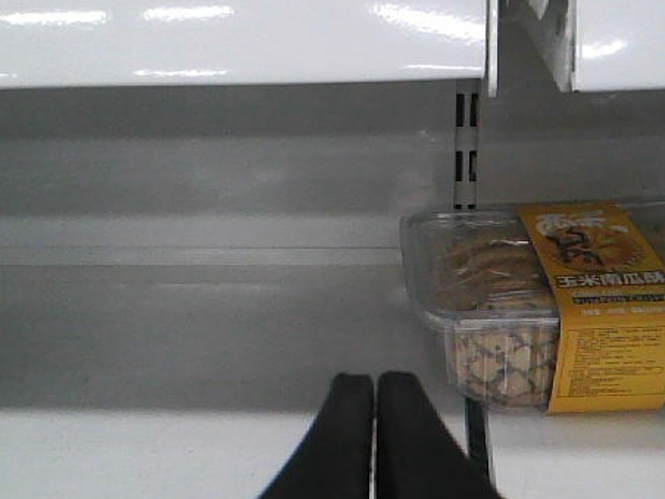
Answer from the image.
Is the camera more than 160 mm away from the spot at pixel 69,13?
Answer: Yes
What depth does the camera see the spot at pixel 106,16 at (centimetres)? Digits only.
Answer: 22.5
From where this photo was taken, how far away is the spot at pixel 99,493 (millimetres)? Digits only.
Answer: 435
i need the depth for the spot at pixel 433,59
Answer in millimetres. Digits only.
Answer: 213
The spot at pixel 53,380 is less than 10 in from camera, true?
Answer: No
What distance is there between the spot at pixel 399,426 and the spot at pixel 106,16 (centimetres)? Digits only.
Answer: 17.7
